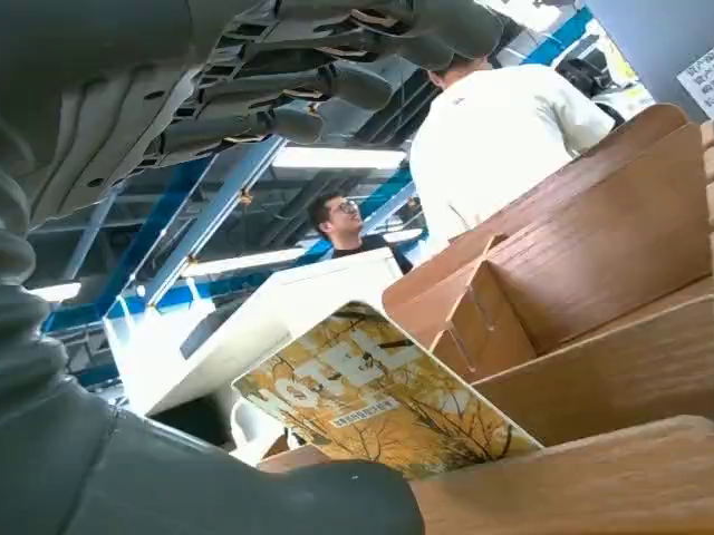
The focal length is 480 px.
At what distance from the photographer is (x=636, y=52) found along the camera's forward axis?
24.6 centimetres

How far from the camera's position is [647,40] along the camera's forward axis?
0.24 m

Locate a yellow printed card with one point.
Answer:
(383,395)

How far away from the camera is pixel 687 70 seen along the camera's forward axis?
0.761 ft

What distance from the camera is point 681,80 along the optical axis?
23.4cm
